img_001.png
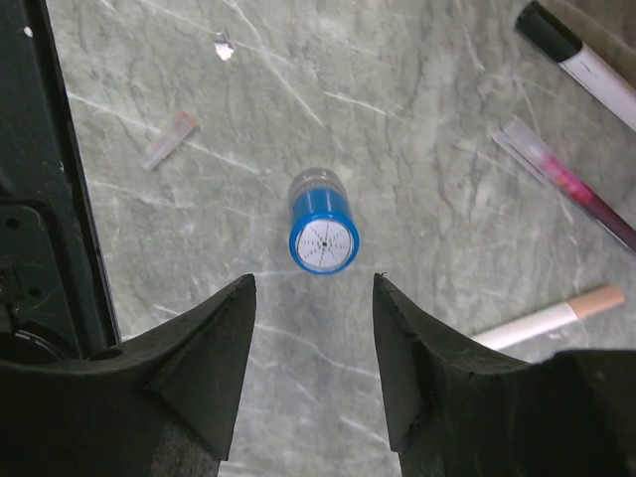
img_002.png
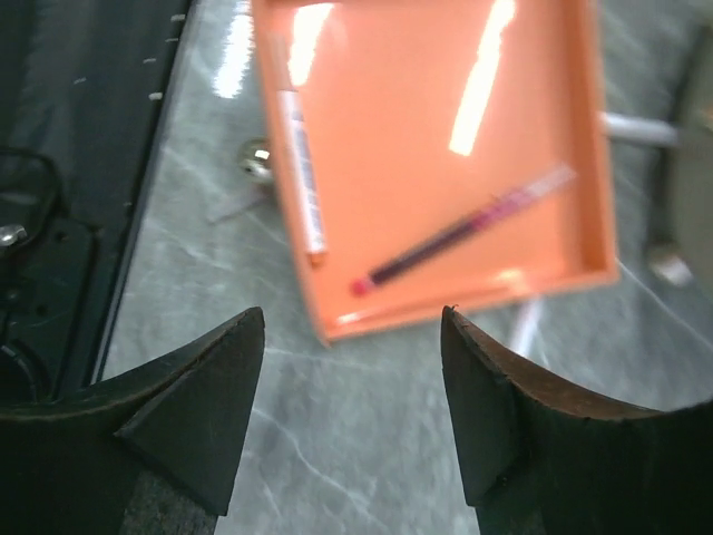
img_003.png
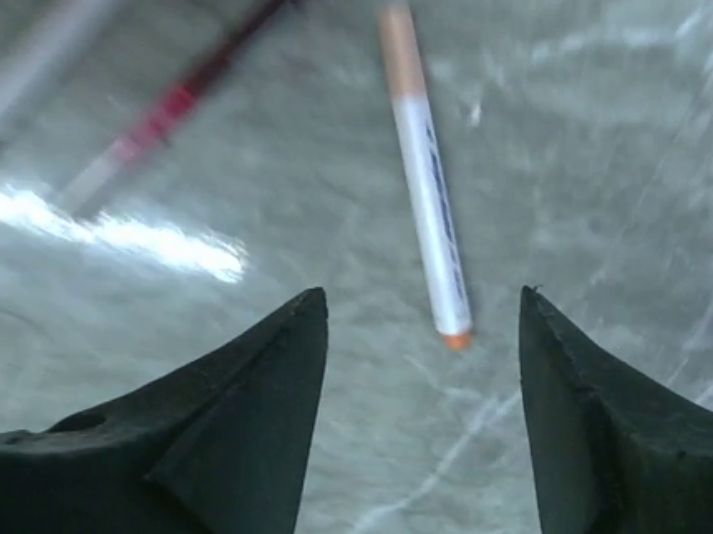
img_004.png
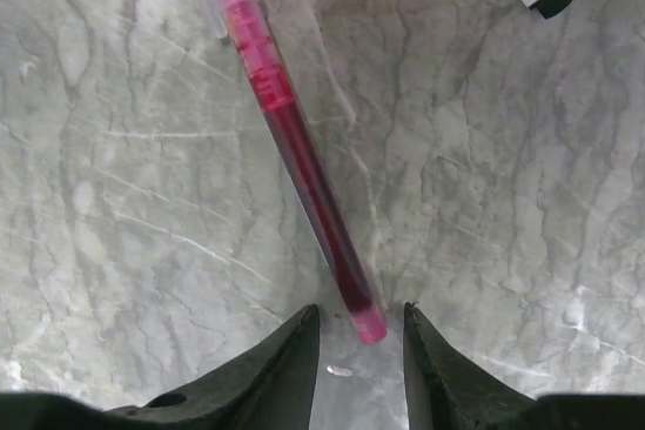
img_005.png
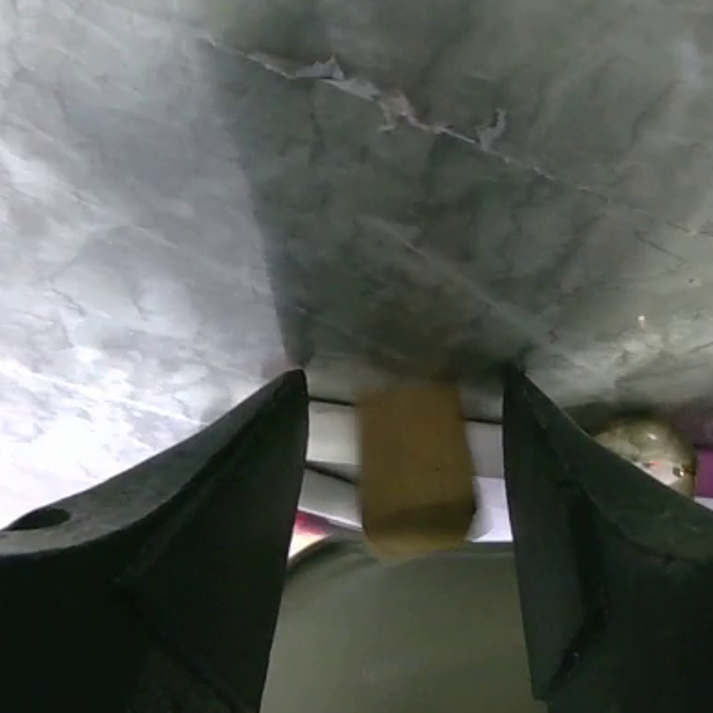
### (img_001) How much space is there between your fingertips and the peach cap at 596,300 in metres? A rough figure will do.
My estimate: 0.20 meters.

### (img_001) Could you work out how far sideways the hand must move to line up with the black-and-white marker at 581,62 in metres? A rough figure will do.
For the black-and-white marker at 581,62: 0.12 meters right.

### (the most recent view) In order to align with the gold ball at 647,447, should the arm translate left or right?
Right, no doubt.

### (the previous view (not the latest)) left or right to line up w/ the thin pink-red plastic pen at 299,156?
Going by the photo, left.

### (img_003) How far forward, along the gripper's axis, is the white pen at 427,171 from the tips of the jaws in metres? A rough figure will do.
About 0.08 meters.

